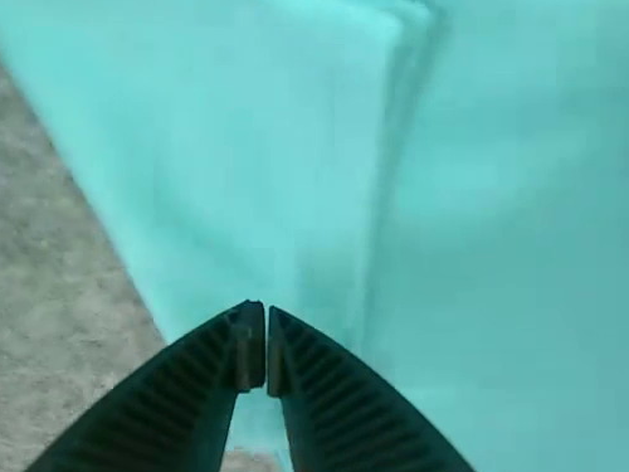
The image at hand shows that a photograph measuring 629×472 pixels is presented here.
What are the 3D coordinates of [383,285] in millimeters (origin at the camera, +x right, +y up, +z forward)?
(18, -13, 147)

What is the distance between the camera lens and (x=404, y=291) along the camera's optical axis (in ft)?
0.486

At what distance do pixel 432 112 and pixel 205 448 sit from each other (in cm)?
8.3

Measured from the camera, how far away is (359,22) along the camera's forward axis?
0.356 ft

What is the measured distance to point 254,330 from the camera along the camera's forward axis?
0.123 m

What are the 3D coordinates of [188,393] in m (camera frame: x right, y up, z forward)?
(-0.022, -0.028, 0.101)

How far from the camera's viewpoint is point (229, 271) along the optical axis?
0.148 m

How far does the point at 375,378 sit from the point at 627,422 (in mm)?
115

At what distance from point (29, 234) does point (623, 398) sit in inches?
6.97

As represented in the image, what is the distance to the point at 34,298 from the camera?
0.165 m

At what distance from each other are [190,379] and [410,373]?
0.263 feet

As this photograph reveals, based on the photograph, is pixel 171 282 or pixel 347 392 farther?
pixel 171 282

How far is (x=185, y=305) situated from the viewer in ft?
0.510

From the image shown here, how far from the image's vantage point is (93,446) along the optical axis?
0.282ft

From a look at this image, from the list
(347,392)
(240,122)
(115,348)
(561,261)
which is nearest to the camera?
(347,392)

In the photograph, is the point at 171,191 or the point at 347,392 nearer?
the point at 347,392

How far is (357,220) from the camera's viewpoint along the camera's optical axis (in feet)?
0.446

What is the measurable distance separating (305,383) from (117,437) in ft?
0.111

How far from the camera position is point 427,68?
0.386 feet

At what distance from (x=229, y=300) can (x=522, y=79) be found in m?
0.090

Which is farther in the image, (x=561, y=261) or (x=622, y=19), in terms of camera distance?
(x=561, y=261)

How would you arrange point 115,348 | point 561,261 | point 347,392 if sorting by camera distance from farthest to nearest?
point 115,348 → point 561,261 → point 347,392

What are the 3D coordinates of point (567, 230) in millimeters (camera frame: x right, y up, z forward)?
(63, 1, 142)
